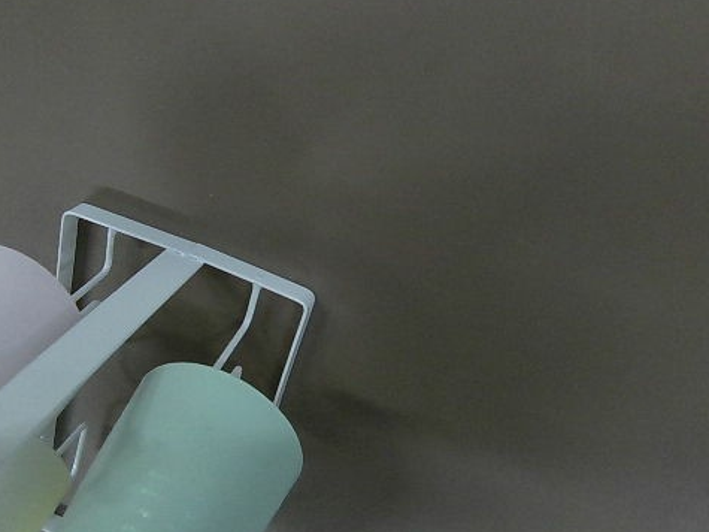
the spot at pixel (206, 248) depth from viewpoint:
0.342 meters
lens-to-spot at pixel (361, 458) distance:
0.373 meters
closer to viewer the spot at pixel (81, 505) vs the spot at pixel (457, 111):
the spot at pixel (81, 505)
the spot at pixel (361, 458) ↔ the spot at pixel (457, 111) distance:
0.189 meters
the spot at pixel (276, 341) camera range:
0.355 meters
